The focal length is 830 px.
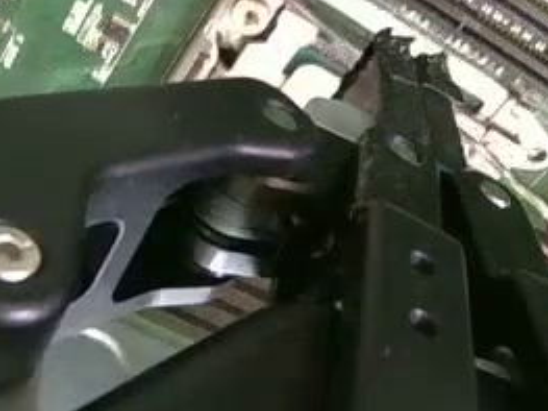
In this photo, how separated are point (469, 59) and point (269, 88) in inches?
3.57

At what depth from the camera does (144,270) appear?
0.349ft

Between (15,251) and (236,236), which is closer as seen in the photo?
(15,251)

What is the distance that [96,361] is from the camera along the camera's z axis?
243 millimetres

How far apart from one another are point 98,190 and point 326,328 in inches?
1.07

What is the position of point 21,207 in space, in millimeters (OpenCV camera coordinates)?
(-23, 0, 78)

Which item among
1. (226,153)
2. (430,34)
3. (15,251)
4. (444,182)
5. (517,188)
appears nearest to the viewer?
(15,251)

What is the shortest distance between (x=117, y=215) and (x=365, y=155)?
0.04 metres

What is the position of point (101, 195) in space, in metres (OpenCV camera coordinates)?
(-0.018, -0.001, 0.087)

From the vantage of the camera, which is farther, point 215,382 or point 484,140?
point 484,140

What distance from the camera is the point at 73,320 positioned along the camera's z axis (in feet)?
0.31

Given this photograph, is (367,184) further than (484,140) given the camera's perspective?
No

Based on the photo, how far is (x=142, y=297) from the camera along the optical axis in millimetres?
106

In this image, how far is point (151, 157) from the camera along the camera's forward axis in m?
0.09

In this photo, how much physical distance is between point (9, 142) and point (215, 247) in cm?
3.3

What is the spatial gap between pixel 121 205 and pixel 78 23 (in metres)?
0.12

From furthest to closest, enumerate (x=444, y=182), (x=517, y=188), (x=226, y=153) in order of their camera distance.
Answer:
(x=517, y=188) → (x=444, y=182) → (x=226, y=153)

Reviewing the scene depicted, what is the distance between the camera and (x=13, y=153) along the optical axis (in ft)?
0.27

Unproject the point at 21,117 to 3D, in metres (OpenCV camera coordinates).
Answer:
(-0.026, -0.009, 0.088)

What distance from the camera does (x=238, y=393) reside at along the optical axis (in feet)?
0.24

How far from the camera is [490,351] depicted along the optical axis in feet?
0.32

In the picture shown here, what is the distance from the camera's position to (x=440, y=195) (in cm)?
12.2

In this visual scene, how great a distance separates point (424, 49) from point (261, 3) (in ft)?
0.13
